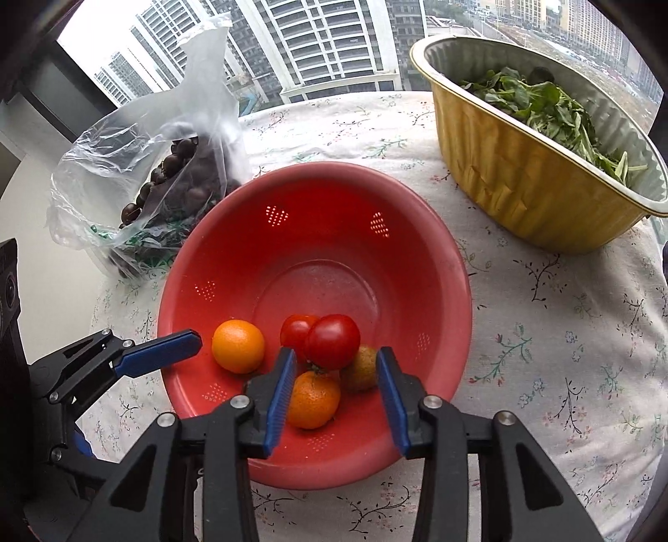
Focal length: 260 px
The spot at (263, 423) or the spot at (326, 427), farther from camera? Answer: The spot at (326, 427)
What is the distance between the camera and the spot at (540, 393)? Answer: Around 12.2 centimetres
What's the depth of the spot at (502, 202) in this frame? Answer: Around 14.5 centimetres
